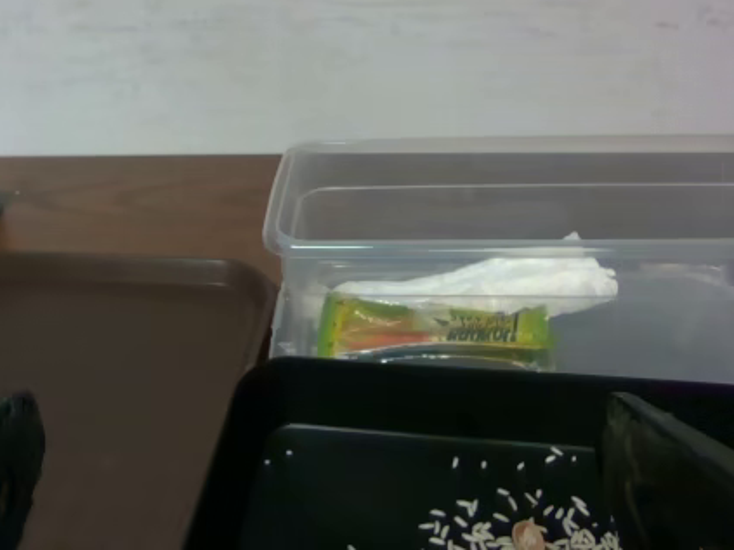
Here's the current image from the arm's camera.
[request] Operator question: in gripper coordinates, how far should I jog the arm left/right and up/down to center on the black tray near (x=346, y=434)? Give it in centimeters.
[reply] 1.7 cm right, 14.7 cm down.
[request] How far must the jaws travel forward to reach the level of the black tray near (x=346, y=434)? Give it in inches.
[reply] 6.1 in.
